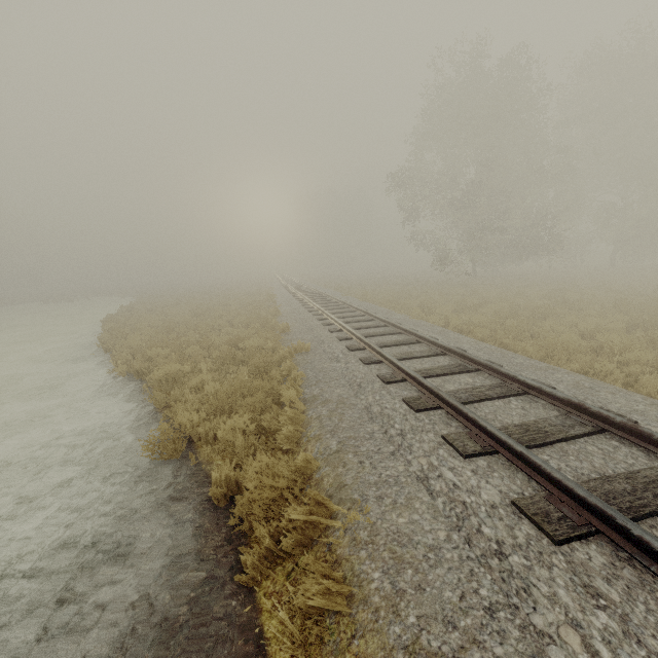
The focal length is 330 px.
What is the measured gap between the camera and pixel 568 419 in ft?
14.4

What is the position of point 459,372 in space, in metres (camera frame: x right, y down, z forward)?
(2.54, 0.85, 6.43)

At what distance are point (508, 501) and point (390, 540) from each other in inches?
46.8

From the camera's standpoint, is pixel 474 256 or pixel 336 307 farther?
pixel 474 256

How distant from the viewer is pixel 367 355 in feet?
26.5

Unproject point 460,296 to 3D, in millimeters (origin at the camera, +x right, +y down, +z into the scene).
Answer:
(7608, -1880, 19094)

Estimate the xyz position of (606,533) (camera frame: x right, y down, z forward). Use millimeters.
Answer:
(2211, 1628, 2625)

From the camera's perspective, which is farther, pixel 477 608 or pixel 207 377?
pixel 207 377

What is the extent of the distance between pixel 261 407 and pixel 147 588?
11.0 feet

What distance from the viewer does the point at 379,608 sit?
8.01 ft

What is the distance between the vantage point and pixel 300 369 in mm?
7949

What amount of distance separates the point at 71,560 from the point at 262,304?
16.4 meters

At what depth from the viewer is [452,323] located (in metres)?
11.2

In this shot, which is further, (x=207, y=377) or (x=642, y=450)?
(x=207, y=377)

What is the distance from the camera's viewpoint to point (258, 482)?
11.6 feet

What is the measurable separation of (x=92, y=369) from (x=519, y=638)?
510 inches

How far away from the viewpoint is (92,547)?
392 cm

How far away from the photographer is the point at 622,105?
27219 millimetres

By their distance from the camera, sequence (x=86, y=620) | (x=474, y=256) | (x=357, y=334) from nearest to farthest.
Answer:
(x=86, y=620)
(x=357, y=334)
(x=474, y=256)

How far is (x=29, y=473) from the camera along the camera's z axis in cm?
560

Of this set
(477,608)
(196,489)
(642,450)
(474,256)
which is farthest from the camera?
(474,256)

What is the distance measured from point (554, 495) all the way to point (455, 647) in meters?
1.67
